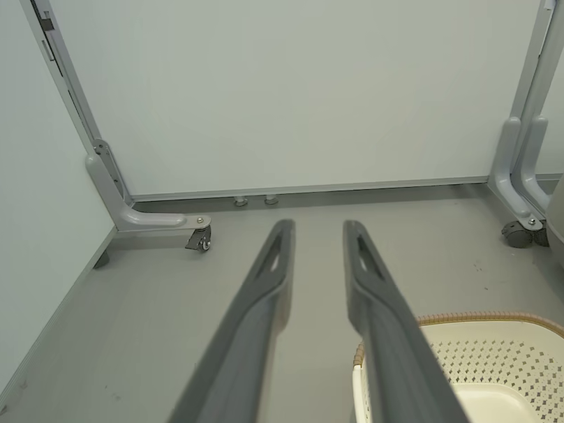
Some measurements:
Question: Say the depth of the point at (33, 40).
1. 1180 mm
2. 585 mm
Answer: 2

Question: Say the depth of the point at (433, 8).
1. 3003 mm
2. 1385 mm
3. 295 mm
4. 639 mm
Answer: 4

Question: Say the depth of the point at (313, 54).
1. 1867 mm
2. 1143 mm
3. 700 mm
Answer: 3

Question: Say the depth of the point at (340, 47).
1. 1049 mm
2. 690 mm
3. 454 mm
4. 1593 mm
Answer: 2

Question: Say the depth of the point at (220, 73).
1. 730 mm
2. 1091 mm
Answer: 1

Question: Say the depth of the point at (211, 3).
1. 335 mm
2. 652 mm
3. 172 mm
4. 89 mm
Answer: 2

